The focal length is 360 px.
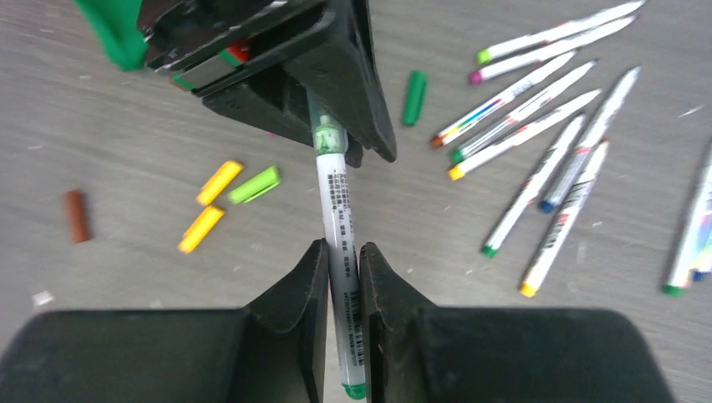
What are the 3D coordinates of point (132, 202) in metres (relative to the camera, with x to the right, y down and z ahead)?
(-0.179, -0.003, 0.294)

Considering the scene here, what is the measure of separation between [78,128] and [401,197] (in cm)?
27.4

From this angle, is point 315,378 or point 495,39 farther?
point 495,39

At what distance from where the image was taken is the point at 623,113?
27.9cm

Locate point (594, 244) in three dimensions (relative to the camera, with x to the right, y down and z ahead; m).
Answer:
(0.186, 0.029, 0.275)

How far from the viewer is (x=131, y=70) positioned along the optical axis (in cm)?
29.2

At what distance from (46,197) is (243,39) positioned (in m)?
0.30

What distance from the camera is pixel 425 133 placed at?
28.6 centimetres

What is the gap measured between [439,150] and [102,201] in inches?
10.89

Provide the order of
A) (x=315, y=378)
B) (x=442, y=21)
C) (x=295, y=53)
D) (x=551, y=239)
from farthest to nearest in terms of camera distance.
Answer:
(x=442, y=21), (x=551, y=239), (x=295, y=53), (x=315, y=378)

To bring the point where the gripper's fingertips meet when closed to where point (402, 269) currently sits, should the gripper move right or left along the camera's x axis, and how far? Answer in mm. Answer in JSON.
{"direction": "right", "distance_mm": 42}

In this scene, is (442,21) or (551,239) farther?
(442,21)

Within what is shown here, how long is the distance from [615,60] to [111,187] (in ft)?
1.36

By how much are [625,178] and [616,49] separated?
0.10 metres

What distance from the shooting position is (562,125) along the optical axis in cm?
27.9

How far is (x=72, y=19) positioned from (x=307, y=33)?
1.069 feet

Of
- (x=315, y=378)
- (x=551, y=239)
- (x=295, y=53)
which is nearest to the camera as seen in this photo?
(x=315, y=378)

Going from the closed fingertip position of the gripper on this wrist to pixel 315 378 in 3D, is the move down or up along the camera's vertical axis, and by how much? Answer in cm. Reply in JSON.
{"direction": "down", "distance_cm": 2.0}

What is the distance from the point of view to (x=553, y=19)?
28.6 cm

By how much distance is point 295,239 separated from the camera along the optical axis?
0.939ft

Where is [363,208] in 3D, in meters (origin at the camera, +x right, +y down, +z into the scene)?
(0.010, 0.002, 0.285)

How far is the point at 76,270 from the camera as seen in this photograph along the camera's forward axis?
0.29 meters

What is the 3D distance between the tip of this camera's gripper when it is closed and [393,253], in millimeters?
138

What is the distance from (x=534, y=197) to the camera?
0.28 meters

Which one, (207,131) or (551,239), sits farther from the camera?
(207,131)

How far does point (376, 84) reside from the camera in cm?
14.8

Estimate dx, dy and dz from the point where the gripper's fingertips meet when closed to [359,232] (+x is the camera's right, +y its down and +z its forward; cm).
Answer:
(0.9, 0.3, 13.5)
